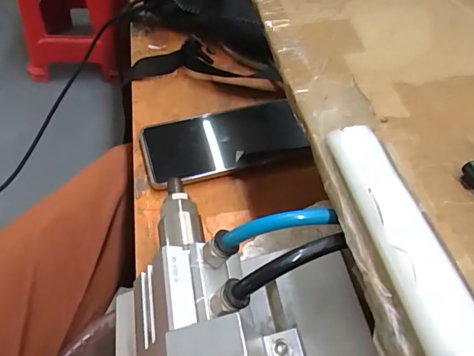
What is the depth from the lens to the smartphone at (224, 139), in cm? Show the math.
Edges: (143, 160), (300, 124)
Physical span parallel to the image plane ~ 16.0 cm
Span in pixels = sqrt((300 - 143)**2 + (160 - 124)**2) = 161 px
Focal length ~ 410 px
Depth = focal length * physical span / span in pixels = 410 * 16.0 / 161 = 40.7 cm
